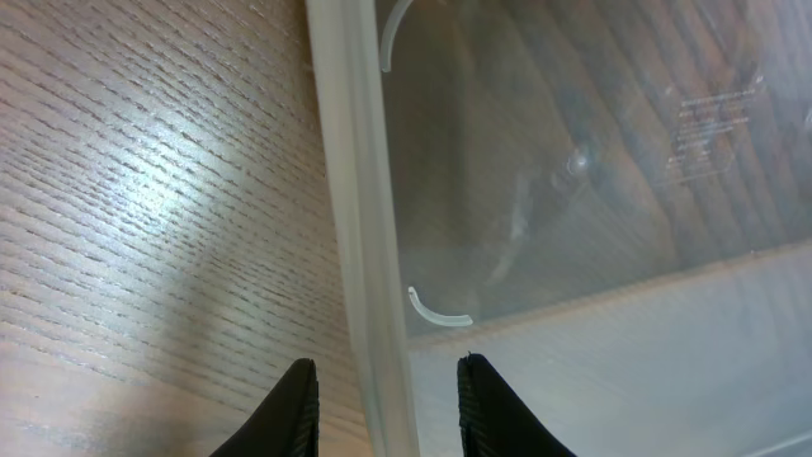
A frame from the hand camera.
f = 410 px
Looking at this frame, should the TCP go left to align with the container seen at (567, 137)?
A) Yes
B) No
B
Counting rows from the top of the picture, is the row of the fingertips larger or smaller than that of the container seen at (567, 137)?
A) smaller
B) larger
B
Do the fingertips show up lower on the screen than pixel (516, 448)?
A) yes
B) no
B
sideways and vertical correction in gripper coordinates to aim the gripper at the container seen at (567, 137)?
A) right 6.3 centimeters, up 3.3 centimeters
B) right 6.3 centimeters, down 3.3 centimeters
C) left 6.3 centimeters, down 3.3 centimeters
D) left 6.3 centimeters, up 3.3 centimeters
A
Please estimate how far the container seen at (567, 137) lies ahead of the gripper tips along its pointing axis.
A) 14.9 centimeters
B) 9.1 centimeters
B
